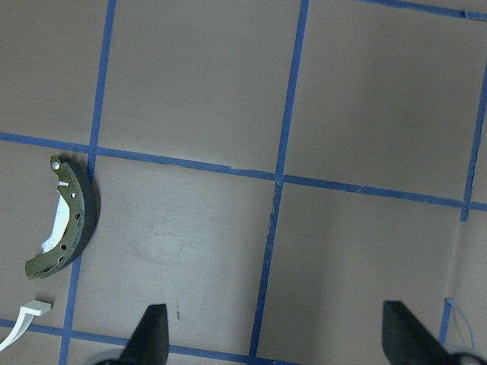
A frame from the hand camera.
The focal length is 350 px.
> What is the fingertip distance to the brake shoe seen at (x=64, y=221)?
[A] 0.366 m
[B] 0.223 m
[A]
